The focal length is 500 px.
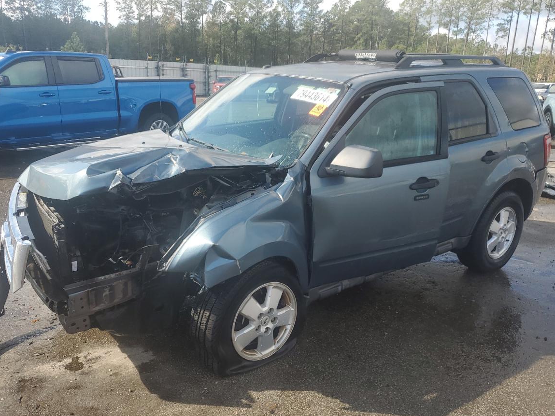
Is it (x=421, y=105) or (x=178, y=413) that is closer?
(x=178, y=413)

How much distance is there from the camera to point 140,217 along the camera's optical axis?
3040mm

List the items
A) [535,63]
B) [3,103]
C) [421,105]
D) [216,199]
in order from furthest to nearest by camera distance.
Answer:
[535,63]
[3,103]
[421,105]
[216,199]

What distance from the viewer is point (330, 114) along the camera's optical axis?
337 cm

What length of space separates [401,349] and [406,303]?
0.78m

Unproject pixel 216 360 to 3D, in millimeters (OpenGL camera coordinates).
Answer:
(-360, -901, -2950)

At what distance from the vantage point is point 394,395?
3013mm

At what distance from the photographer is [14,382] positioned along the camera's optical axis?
2.93 m

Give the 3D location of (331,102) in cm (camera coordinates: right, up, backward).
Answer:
(37, 73, -345)

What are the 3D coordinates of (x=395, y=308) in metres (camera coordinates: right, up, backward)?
(0.98, -0.83, -4.17)

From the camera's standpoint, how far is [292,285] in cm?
316

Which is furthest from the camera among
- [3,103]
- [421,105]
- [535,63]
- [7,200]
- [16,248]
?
[535,63]

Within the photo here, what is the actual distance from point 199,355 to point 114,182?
3.75ft

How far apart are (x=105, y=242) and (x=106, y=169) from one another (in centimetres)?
43

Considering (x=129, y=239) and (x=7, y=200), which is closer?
(x=129, y=239)

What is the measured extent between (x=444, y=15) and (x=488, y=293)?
259 feet

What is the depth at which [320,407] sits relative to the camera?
113 inches

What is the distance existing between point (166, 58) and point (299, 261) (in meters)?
58.2

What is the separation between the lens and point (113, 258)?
2912 millimetres

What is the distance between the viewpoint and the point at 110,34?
6200cm

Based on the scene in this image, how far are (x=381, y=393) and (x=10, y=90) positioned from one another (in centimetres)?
810

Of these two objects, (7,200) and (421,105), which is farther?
(7,200)

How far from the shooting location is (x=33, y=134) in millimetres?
8745
